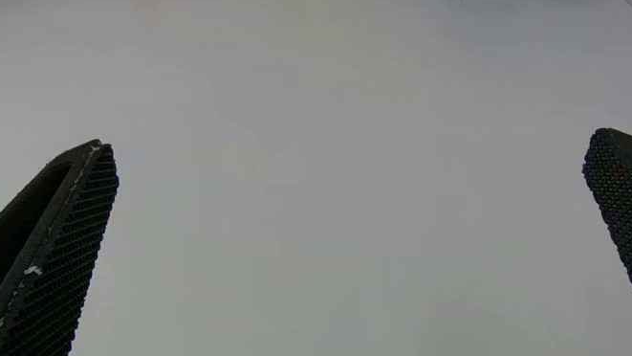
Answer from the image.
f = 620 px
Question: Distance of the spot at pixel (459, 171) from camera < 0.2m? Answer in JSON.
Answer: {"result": false}

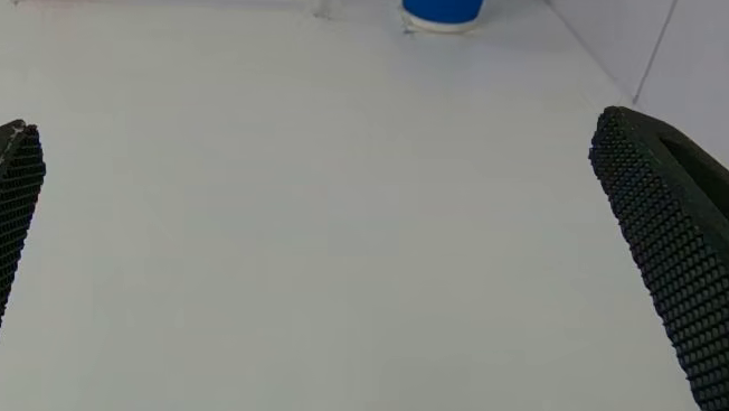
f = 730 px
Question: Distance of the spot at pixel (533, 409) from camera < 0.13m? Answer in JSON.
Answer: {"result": false}

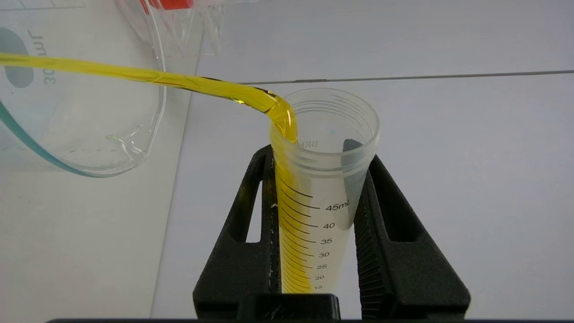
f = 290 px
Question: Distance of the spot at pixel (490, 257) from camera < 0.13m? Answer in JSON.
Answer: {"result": false}

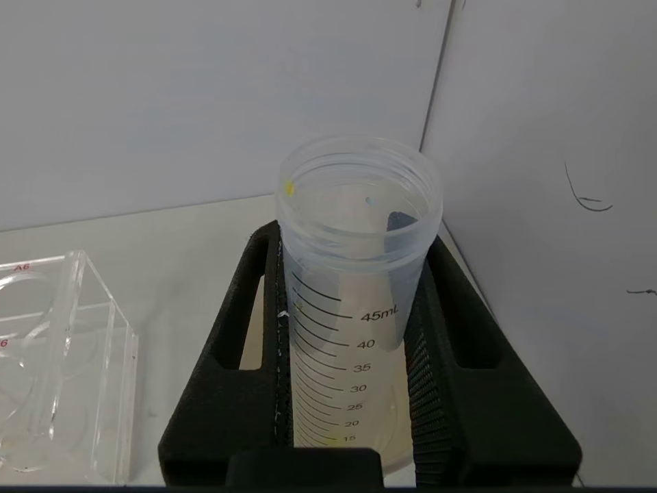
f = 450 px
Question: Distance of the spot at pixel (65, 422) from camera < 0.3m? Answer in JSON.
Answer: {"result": true}

